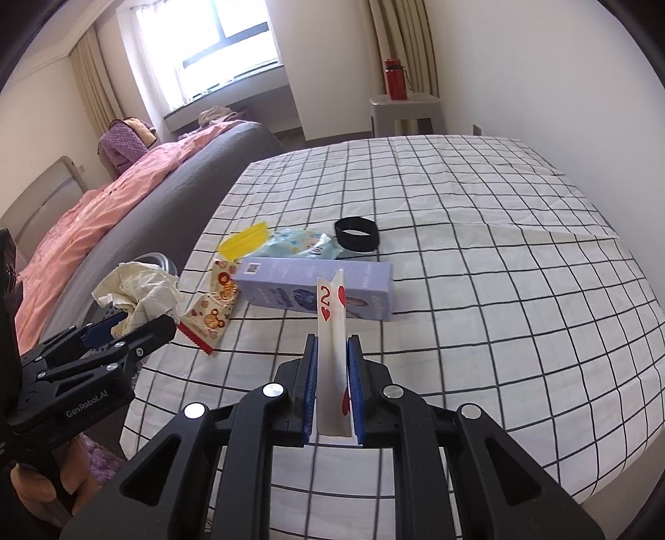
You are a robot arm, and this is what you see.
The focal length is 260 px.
- Which is the more faraway one, point (518,428) or point (199,148)?
[A] point (518,428)
[B] point (199,148)
- [B]
- is point (367,422) more distant from the lens than point (367,490)
[A] Yes
[B] No
- [B]
- the depth at point (379,140)?
[A] 82.8cm
[B] 33.8cm
[C] 52.9cm
- [C]
- Which is at a greater distance from the camera, point (444,187) or point (480,268)?
[A] point (444,187)
[B] point (480,268)
- [A]
